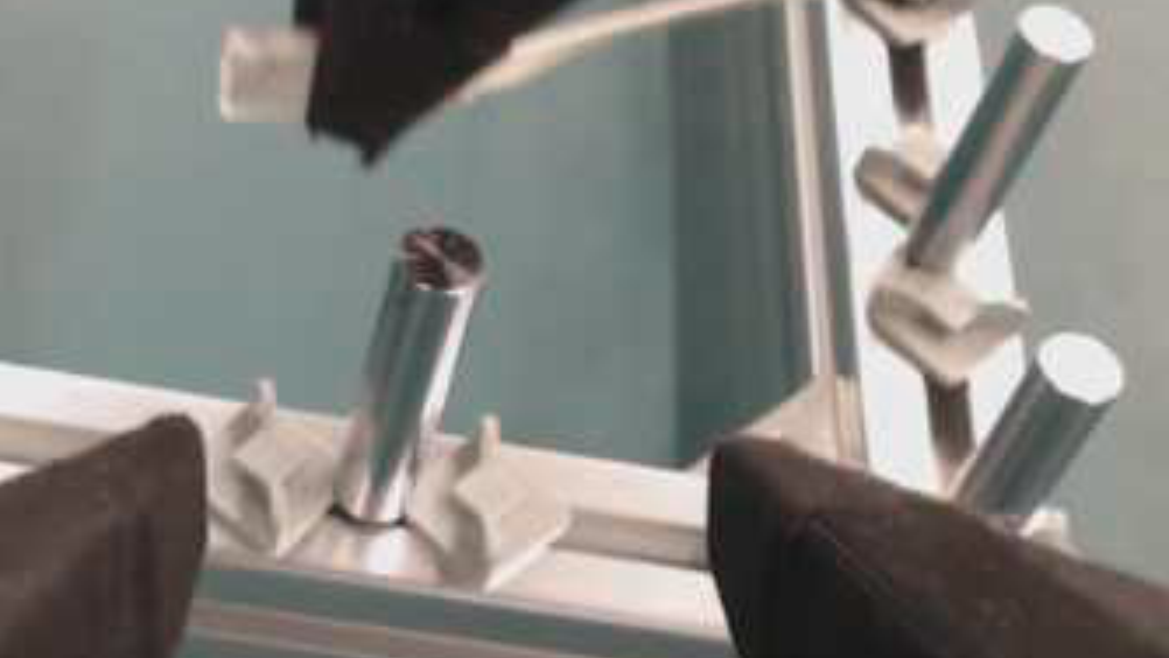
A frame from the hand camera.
The slim silver cylindrical post seen at 432,288: how wide in centimetres? 1.2 centimetres
From where this photo was taken, how far away is the slim silver cylindrical post seen at 432,288 in centimetres? 28.4 centimetres
